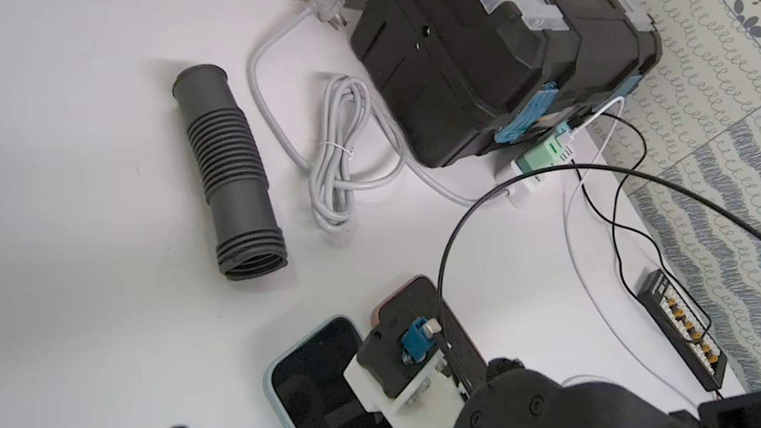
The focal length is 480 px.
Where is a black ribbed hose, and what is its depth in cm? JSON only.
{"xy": [251, 250], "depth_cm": 33.3}
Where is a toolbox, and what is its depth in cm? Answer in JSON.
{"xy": [504, 33], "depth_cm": 43.2}
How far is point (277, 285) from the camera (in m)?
0.374
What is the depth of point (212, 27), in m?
0.474
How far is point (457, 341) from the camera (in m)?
0.422
